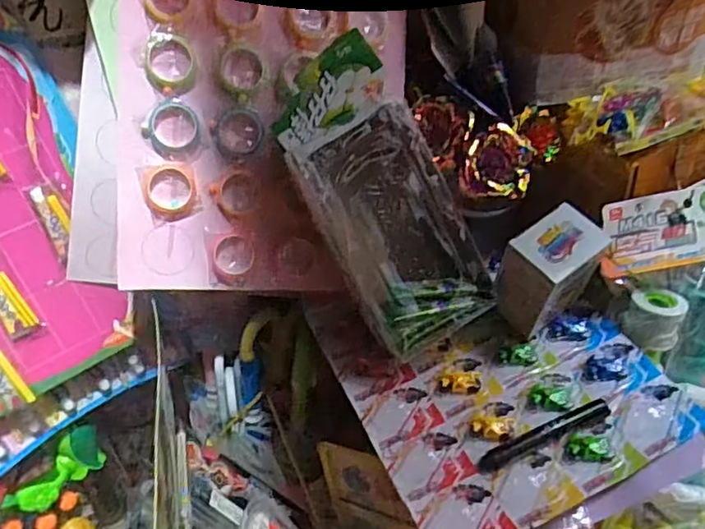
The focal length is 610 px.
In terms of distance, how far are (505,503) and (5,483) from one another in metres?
0.54

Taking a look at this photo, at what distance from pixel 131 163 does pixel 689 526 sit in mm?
775

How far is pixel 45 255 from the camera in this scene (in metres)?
0.64

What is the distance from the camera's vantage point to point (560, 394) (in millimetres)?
591

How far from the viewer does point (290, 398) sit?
75.3cm

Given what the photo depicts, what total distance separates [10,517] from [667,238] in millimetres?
799

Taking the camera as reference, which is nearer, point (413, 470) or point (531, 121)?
point (413, 470)

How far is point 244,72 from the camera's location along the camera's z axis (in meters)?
0.61

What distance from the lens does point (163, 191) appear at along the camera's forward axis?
1.976 ft

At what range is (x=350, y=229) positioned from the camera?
1.867ft

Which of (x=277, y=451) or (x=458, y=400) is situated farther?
(x=277, y=451)

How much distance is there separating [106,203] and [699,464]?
61.6cm

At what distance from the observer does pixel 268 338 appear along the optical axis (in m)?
0.74

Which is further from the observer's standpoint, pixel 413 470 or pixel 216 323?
pixel 216 323

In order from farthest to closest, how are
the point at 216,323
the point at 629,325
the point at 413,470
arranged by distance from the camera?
the point at 216,323, the point at 629,325, the point at 413,470

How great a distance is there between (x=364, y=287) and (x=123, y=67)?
1.011ft

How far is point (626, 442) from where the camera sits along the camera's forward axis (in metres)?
0.56

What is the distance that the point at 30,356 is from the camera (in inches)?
25.38

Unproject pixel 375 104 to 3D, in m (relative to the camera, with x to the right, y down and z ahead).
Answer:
(0.021, -0.146, 0.558)

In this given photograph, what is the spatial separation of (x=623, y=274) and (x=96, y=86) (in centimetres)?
55.7

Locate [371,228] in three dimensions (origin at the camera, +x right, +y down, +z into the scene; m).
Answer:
(0.018, -0.033, 0.567)

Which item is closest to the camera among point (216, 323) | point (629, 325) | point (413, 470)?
point (413, 470)

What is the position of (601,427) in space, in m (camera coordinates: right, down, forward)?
(0.232, 0.152, 0.569)
